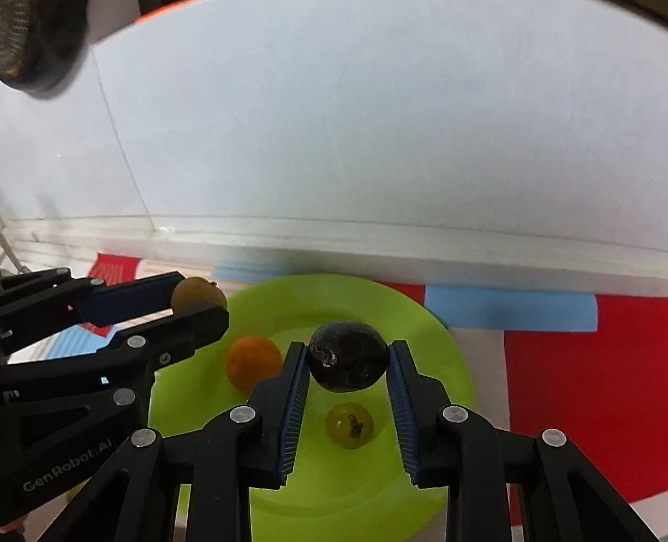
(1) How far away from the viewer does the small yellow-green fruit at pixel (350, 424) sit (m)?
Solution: 0.177 metres
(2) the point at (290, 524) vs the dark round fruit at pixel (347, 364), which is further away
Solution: The point at (290, 524)
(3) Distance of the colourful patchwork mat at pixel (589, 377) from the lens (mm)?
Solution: 193 millimetres
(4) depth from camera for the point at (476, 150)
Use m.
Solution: 0.197 metres
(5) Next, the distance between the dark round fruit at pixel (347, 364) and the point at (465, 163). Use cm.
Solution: 16.4 centimetres
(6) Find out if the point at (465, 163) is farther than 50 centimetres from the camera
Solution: No
